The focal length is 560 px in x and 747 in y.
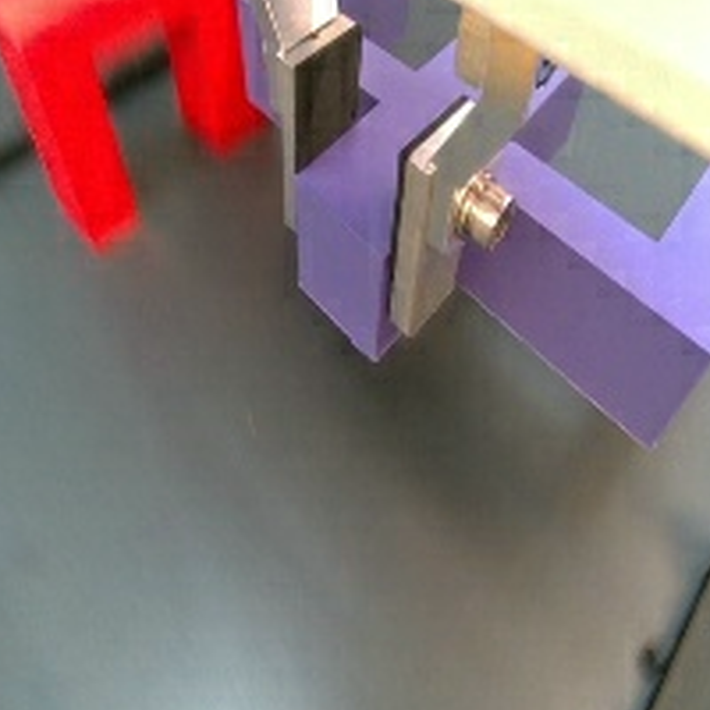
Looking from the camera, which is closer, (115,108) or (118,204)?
(118,204)

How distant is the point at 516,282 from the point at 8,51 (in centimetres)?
17.0

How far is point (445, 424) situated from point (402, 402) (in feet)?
0.048

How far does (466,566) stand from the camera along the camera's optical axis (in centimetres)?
16.0

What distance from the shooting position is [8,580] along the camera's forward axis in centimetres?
15.4

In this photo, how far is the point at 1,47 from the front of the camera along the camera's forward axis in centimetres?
18.0

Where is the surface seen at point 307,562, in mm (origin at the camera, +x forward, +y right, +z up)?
(159, -14, -45)

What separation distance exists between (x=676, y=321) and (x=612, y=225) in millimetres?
26

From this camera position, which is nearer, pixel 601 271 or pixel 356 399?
pixel 601 271

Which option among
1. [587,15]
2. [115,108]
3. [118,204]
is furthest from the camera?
[115,108]

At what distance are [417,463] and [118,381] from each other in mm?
102

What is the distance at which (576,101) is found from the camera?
0.682 ft

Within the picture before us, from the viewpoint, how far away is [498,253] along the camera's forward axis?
160mm

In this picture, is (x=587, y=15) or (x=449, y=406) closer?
(x=587, y=15)

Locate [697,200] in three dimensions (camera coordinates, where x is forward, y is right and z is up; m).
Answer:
(0.155, 0.094, 0.032)

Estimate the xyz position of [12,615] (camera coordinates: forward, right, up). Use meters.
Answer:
(0.150, -0.096, -0.055)

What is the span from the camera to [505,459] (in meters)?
0.176

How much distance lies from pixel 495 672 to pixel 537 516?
0.038 m

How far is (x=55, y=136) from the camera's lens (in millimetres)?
183

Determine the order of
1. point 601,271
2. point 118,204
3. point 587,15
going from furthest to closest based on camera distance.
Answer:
point 118,204 → point 601,271 → point 587,15

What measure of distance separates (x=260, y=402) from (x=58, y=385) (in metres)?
0.070

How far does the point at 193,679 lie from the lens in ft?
0.472

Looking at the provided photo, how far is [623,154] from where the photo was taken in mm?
246
